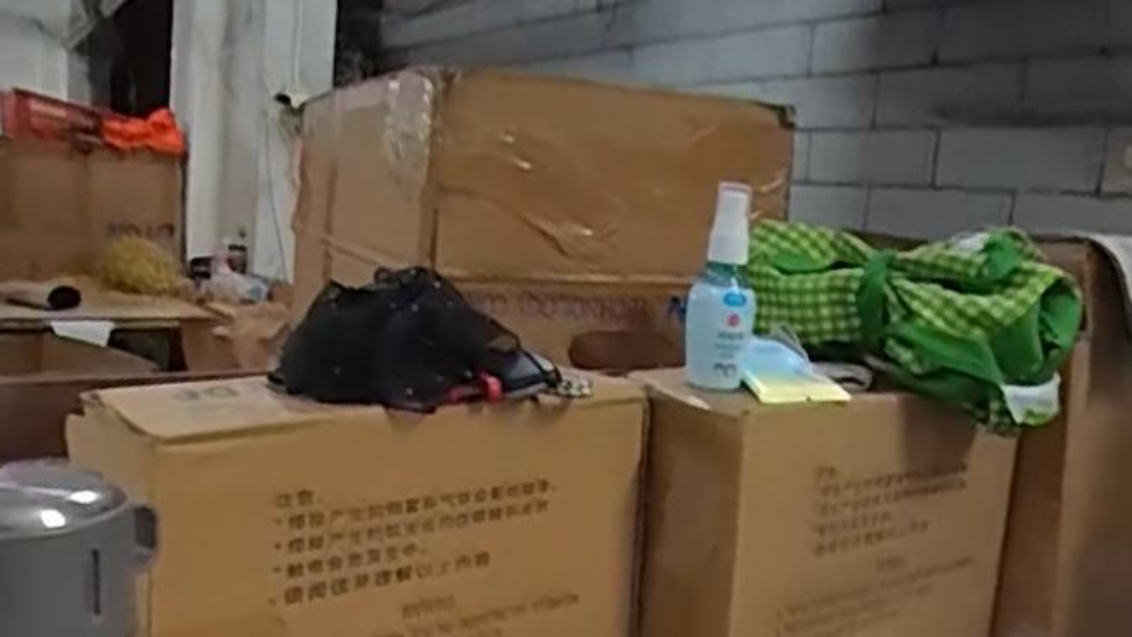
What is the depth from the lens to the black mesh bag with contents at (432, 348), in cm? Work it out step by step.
Edges: (280, 349), (562, 379)
True size parallel to the image plane ≈ 14.4 cm
Size in the image = sqrt((562 - 280)^2 + (379 - 349)^2) = 284 px
Focal length ≈ 1050 px
Distance from the camera = focal length * true size / size in the image = 1050 * 14.4 / 284 = 53.2 cm
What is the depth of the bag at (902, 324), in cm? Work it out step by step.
Edges: (756, 318), (1080, 328)
True size parallel to the image plane ≈ 20.9 cm
Size in the image = sqrt((1080 - 756)^2 + (328 - 318)^2) = 324 px
Distance from the camera = focal length * true size / size in the image = 1050 * 20.9 / 324 = 67.7 cm
